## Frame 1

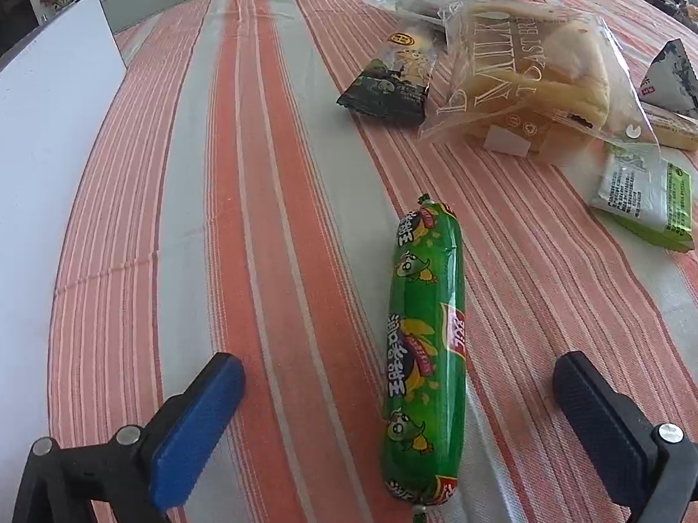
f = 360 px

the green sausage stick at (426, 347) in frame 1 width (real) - 21 millimetres
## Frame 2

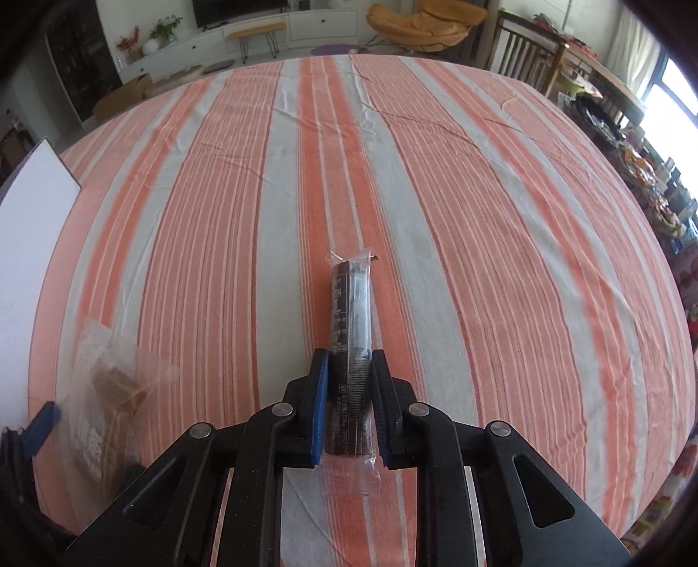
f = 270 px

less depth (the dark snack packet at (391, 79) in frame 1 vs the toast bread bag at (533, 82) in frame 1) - the toast bread bag
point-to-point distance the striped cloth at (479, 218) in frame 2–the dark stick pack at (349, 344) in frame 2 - 129 millimetres
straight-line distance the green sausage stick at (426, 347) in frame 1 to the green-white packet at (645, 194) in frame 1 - 125 millimetres
